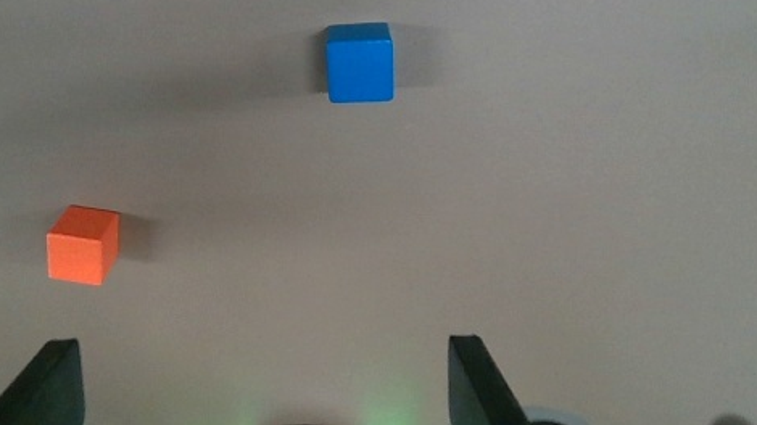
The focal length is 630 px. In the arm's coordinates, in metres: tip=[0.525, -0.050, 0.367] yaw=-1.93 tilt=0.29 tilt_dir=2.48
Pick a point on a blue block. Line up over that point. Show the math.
Blue block: pixel (358, 49)
Where the gripper would land: (329, 18)
Offset right in the image ≈ 0.023 m
Offset up in the image ≈ -0.012 m
Image right, in the arm's axes = (cos(yaw), sin(yaw)) = (cos(-1.93), sin(-1.93)) = (-0.352, -0.936)
Image up, in the arm's axes = (-sin(yaw), cos(yaw)) = (0.936, -0.352)
Move = offset right × image right + offset up × image up = 0.023 × (-0.352, -0.936) + (-0.012) × (0.936, -0.352) = (-0.019, -0.017) m
New position = tip + move = (0.525, -0.050) + (-0.019, -0.017) = (0.506, -0.067) m
Length of the move = √((-0.019)² + (-0.017)²) = 0.025 m
Lined up already (within 0.02 m)? 0.025 ≥ 0.02, so no
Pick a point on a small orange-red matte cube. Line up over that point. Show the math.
Small orange-red matte cube: pixel (82, 242)
Where the gripper would land: (329, 18)
Offset right in the image ≈ -0.214 m
Offset up in the image ≈ -0.190 m
Image right, in the arm's axes = (cos(yaw), sin(yaw)) = (cos(-1.93), sin(-1.93)) = (-0.352, -0.936)
Image up, in the arm's axes = (-sin(yaw), cos(yaw)) = (0.936, -0.352)
Move = offset right × image right + offset up × image up = -0.214 × (-0.352, -0.936) + (-0.190) × (0.936, -0.352) = (-0.103, 0.267) m
New position = tip + move = (0.525, -0.050) + (-0.103, 0.267) = (0.422, 0.217) m
Length of the move = √((-0.103)² + 0.267²) = 0.286 m
Lined up already (within 0.02 m)? 0.286 ≥ 0.02, so no
